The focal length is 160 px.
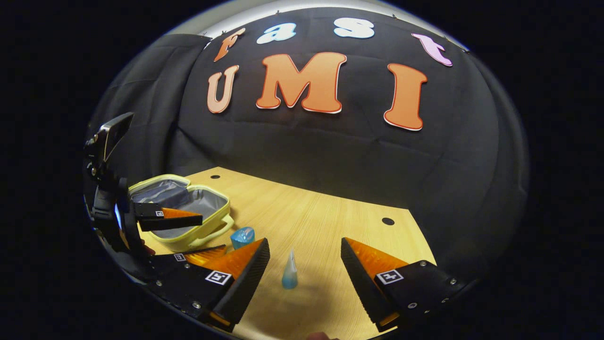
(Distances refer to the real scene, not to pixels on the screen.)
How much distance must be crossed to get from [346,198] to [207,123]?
88.2cm

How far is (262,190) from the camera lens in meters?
0.639

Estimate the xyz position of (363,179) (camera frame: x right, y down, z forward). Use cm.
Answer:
(23.6, 2.2, 57.8)

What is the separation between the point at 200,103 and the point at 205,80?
0.175m

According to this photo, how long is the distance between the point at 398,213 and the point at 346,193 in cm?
26.0

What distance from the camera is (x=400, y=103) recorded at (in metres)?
0.403

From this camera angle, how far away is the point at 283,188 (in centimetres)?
68.0

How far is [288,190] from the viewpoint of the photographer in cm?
66.9

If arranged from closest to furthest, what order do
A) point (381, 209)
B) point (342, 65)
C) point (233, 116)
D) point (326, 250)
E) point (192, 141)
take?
point (326, 250) < point (342, 65) < point (381, 209) < point (233, 116) < point (192, 141)

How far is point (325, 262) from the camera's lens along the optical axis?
30.4 cm

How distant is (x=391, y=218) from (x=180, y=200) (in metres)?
0.785

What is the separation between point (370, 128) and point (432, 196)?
44.2 cm

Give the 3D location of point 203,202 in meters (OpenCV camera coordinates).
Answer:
(-0.374, 0.118, 0.464)

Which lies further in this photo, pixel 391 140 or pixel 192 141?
pixel 192 141

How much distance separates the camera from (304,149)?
60.3 centimetres

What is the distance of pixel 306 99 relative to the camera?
1.656 feet

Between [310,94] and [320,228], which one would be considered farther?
[310,94]

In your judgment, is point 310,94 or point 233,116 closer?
point 310,94

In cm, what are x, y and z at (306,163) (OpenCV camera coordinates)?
(0.9, -5.3, 62.9)

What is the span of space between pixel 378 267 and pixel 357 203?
0.558m

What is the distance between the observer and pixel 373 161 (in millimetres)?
531

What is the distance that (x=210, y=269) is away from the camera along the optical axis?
0.069m

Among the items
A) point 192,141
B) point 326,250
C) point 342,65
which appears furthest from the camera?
point 192,141
